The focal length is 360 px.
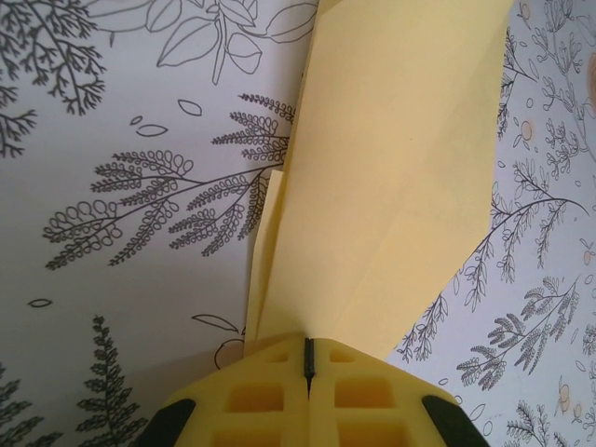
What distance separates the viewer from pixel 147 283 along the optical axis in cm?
7.6

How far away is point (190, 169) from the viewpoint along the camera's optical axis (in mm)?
81

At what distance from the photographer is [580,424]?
0.192 m

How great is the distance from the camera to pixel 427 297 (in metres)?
0.124

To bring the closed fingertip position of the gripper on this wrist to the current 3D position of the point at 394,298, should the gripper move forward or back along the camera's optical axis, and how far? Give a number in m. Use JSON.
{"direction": "forward", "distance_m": 0.019}

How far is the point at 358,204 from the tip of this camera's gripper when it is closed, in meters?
0.043

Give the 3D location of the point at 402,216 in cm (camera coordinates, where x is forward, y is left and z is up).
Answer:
(11.3, -3.2, 0.2)

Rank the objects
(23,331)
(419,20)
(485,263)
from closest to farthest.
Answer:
(23,331), (419,20), (485,263)

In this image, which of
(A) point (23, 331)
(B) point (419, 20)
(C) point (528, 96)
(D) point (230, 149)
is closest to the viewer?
(A) point (23, 331)

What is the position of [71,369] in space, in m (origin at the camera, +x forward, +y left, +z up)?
(0.069, 0.044, -0.028)

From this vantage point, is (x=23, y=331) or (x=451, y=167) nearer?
(x=23, y=331)

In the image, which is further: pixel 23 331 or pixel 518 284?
pixel 518 284

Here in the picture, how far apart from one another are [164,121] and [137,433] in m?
0.066

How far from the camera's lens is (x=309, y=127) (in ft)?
0.307

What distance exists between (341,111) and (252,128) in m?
0.024

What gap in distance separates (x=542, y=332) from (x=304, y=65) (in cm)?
16.4

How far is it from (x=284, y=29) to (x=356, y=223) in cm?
5.5

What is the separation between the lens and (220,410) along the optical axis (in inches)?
2.42

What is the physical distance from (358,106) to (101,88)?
0.202ft

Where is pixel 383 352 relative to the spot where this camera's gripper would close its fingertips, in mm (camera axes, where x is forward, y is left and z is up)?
(18, -24, -5)

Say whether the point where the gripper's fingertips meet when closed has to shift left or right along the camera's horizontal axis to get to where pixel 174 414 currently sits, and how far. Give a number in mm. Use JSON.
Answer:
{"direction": "left", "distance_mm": 22}

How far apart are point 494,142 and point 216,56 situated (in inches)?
4.62

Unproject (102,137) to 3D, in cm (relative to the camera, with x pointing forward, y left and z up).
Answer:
(7.2, 4.0, 1.7)

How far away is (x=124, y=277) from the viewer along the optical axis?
0.074 meters

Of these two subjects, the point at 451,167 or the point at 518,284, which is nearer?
the point at 451,167

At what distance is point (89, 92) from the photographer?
0.071 m

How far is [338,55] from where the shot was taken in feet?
0.313
